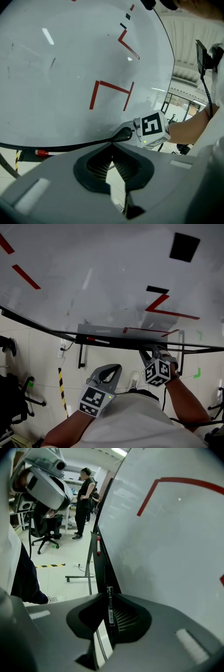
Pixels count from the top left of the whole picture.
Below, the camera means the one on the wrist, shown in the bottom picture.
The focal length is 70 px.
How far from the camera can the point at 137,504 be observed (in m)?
0.10

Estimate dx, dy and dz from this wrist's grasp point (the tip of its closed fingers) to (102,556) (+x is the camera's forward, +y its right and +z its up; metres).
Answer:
(0.105, -0.022, 0.066)

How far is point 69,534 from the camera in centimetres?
143.1

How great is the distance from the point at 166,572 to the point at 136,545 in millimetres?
62

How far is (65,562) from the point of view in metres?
0.94

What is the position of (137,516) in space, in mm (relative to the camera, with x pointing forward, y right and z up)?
(104, 47, 79)

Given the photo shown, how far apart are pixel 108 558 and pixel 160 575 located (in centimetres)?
15.8

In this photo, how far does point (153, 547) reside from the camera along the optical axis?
0.08 metres

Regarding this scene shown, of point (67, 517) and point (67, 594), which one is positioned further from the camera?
point (67, 517)

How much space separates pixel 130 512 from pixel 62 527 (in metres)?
2.20

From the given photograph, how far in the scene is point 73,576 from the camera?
0.79m

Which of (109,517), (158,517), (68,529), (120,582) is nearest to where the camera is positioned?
(158,517)

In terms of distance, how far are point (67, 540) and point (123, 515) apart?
157.8cm

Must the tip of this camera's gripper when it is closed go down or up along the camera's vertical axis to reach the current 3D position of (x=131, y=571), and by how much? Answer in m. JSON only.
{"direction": "up", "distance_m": 0.033}

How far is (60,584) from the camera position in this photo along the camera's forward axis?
0.70 m

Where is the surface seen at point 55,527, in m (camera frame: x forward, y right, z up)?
(0.947, -1.063, 0.630)

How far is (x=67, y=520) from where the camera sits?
4.348ft

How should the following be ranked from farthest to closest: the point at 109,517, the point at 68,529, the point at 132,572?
the point at 68,529
the point at 109,517
the point at 132,572

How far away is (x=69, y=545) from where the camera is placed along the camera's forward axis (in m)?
1.20

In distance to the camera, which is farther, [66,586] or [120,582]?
[66,586]

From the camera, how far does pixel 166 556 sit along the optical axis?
0.203 ft

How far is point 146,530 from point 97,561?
0.14 metres

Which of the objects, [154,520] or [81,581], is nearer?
[154,520]

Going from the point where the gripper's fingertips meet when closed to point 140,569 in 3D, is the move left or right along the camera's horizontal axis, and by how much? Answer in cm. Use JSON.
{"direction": "right", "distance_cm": 5.2}

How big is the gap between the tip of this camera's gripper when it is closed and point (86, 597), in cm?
3.5

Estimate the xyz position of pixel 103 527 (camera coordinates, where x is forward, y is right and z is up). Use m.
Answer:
(0.285, -0.041, 0.148)

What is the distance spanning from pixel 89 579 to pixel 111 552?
0.49 m
